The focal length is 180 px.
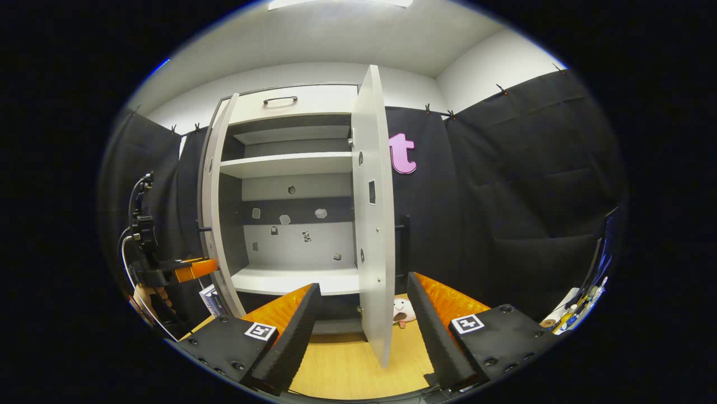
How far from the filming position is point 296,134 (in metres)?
0.66

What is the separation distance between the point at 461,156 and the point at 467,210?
16.53 inches

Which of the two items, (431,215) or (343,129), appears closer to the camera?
(343,129)

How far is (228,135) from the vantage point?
1.648 feet

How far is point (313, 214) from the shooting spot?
791 millimetres

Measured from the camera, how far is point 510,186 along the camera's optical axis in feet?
2.46

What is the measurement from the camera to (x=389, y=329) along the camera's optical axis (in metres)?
0.26

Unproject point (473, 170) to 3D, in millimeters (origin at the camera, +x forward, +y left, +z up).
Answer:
(1000, -753, 267)

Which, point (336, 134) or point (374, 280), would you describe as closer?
point (374, 280)

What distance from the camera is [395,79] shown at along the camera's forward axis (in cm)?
140.6

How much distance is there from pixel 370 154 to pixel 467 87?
177.5 centimetres

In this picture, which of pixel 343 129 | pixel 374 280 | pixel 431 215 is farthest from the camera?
pixel 431 215

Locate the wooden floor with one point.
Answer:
(347, 370)

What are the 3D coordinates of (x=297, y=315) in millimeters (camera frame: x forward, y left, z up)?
(89, 39, -78)

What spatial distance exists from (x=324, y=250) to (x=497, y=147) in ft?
3.87

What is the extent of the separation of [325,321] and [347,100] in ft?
3.07

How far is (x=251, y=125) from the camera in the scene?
1.542ft

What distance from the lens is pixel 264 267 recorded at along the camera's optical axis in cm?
68.1
